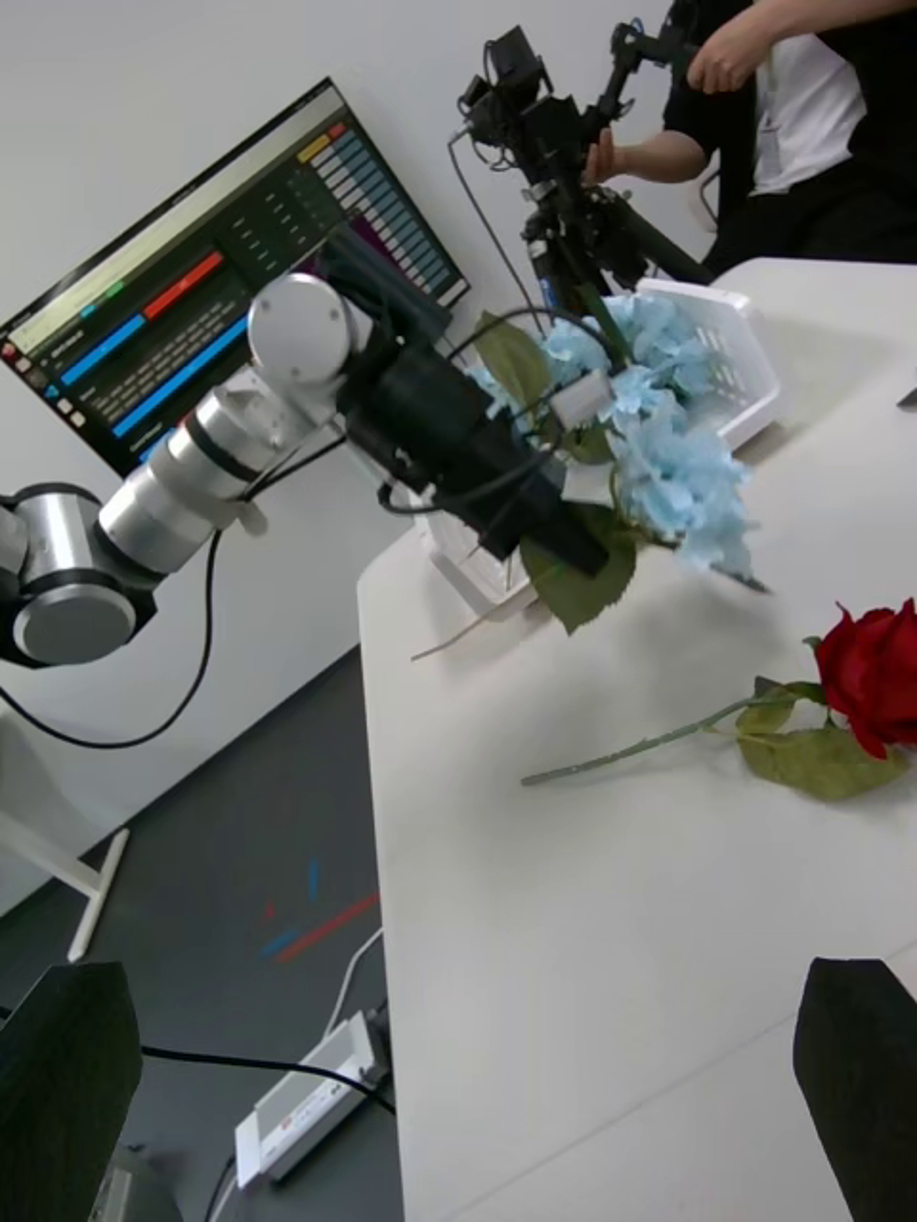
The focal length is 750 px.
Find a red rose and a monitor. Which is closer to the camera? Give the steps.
Red rose: at (874, 673), depth ≈ 37.1 cm
Monitor: at (123, 350), depth ≈ 180.1 cm
Comparison: 37.1 < 180.1
Closer: red rose
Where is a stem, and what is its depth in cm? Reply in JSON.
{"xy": [705, 722], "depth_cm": 48.3}
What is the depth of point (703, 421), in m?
0.77
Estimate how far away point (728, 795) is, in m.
0.46
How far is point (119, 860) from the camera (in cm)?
292.5
